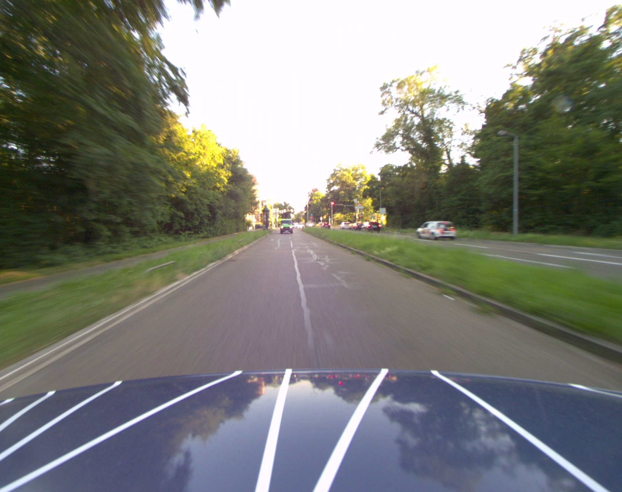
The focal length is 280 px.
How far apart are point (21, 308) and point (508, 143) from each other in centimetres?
3006

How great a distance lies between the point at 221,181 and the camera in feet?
98.5

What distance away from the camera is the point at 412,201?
1616 inches

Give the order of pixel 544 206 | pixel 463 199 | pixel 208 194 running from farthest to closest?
pixel 463 199, pixel 208 194, pixel 544 206

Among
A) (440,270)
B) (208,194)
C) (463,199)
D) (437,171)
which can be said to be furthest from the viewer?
(437,171)

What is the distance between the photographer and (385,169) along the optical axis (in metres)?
52.1

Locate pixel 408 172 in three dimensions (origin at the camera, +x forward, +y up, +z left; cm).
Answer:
(4473, 1153, -1485)

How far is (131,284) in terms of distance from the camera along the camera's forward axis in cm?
697

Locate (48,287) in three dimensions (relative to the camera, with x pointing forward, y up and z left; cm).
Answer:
(746, -117, 737)

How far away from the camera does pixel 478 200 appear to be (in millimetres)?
30498

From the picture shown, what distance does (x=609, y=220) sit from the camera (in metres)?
19.6

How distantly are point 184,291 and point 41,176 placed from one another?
8.03m

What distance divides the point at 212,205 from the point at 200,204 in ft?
9.28

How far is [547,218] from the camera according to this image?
73.4ft

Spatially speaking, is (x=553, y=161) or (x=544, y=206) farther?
(x=544, y=206)

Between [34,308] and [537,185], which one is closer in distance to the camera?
[34,308]

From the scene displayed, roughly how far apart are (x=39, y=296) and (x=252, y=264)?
271 inches

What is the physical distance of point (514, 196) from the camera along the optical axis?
2389cm

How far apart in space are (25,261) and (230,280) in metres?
7.71

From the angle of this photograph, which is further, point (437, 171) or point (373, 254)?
point (437, 171)

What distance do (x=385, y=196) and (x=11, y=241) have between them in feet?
161

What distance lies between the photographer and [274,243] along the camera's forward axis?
23.6 meters

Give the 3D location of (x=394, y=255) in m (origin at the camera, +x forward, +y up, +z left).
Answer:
(10.36, -0.33, -2.91)
